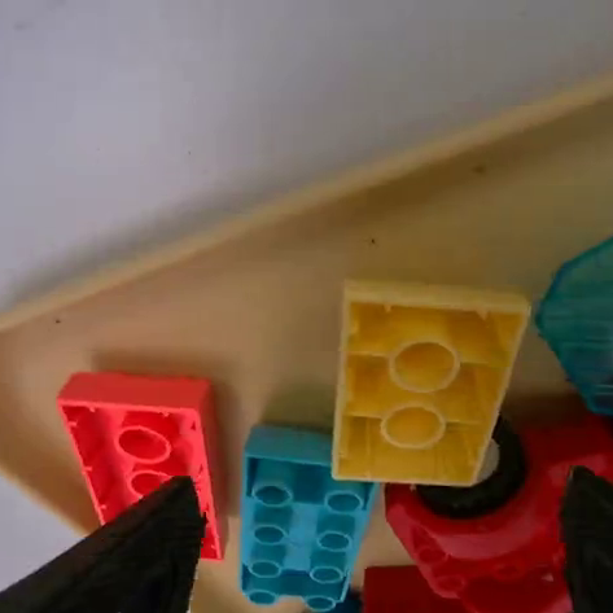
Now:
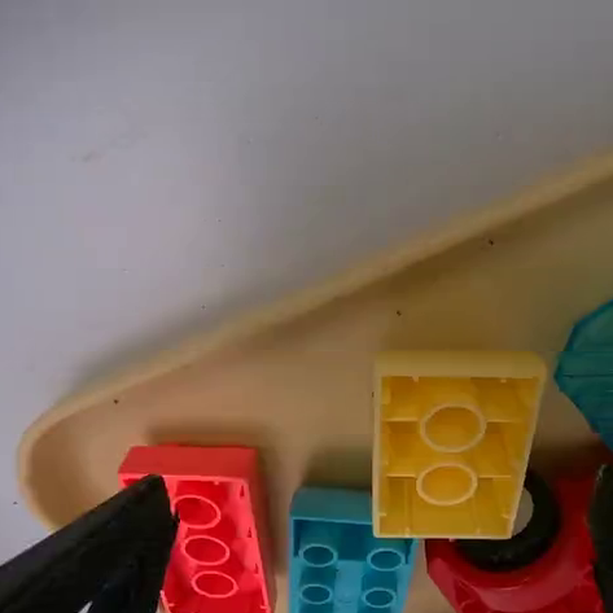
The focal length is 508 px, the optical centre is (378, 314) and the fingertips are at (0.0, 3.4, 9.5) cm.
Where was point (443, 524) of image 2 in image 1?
[406, 468]
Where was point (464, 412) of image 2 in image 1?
[437, 350]
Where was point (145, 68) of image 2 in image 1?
out of view
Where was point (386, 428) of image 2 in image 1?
[353, 362]
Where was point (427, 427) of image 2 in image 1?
[396, 363]
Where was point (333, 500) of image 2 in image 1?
[292, 440]
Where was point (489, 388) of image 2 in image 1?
[465, 326]
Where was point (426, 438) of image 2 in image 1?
[394, 376]
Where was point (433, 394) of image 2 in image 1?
[405, 328]
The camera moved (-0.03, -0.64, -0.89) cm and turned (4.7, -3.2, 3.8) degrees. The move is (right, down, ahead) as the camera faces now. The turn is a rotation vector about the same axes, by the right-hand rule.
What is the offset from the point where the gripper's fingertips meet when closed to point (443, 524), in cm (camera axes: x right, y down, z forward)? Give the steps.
Match in image 1: (406, 468)
Lens distortion: small
Without the rotation = (406, 468) rotated by (-4.7, 3.2, -3.8) degrees = (448, 512)
Parallax in y = 512 - 524 = -12 px
Pixels from centre = 512 - 314 = 198 px
Depth = (focal length * move down - pixels from centre * move ahead) / parallax = (508 * (-0.64) - 198 * (-0.89)) / (-12) = (-325.12 - (-176.22)) / (-12) = -148.9 / (-12) = 12.4 cm
Right of the camera = (x - centre x) * depth / focal length = (443 - 378) * 12.4 / 508 = 1.6 cm
Down from the camera = (y - centre y) * depth / focal length = (524 - 314) * 12.4 / 508 = 5.1 cm
From the fingertips = (right, down, depth) - fingertips = (1.6, 5.1, 12.4) - (0.0, 3.4, 9.5) = (1.6, 1.7, 2.9) cm
Between the fingers? no
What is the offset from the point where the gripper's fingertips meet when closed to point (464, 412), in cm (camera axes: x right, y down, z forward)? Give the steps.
Match in image 1: (437, 350)
Lens distortion: small
Without the rotation = (437, 350) rotated by (-4.7, 3.2, -3.8) degrees = (470, 388)
Parallax in y = 388 - 412 = -24 px
Pixels from centre = 388 - 314 = 74 px
Depth = (focal length * move down - pixels from centre * move ahead) / parallax = (508 * (-0.64) - 74 * (-0.89)) / (-24) = (-325.12 - (-65.86)) / (-24) = -259.26 / (-24) = 10.8 cm
Right of the camera = (x - centre x) * depth / focal length = (464 - 378) * 10.8 / 508 = 1.8 cm
Down from the camera = (y - centre y) * depth / focal length = (412 - 314) * 10.8 / 508 = 2.1 cm
From the fingertips = (right, down, depth) - fingertips = (1.8, 2.1, 10.8) - (0.0, 3.4, 9.5) = (1.8, -1.3, 1.3) cm
Between the fingers? no
